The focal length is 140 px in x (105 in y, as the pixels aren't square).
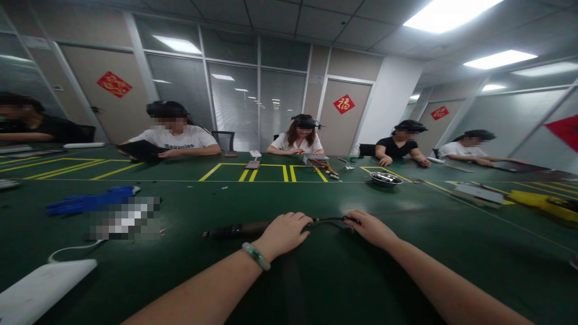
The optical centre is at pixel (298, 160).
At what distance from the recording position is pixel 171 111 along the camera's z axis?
0.96 metres

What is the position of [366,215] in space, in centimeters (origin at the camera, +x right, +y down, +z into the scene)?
(18.9, 20.3, 39.1)

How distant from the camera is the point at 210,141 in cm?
111.7

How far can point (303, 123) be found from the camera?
1.13 m

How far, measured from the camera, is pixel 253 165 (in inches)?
33.96

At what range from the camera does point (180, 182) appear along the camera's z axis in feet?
2.04

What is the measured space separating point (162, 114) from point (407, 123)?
78.27 inches

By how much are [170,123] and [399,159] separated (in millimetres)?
2085

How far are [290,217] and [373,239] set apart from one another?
219 mm

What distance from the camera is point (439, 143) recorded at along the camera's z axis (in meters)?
4.05

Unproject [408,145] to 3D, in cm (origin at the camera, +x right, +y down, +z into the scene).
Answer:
(122.8, -23.1, 156.0)

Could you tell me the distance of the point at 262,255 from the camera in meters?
0.27

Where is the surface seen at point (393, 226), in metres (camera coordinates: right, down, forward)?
(0.465, 0.426, 0.685)

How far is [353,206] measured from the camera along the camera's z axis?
68.4 centimetres

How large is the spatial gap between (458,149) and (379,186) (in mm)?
2065

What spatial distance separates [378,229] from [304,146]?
42.12 inches

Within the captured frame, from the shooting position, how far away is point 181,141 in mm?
1071
